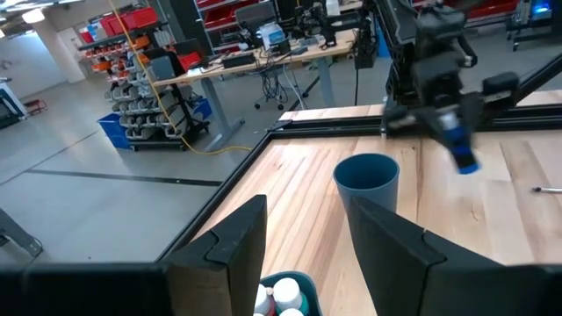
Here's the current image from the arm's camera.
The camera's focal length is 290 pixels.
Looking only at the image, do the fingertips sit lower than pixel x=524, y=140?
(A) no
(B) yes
B
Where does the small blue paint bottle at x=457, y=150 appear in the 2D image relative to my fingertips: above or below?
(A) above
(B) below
A
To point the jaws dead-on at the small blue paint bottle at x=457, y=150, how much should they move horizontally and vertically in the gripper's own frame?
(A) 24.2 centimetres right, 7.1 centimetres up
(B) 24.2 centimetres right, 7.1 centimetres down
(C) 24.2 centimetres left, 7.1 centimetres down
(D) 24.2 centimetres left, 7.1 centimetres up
B
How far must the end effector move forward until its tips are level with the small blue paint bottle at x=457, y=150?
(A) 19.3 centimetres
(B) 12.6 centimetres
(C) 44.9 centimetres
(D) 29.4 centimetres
D
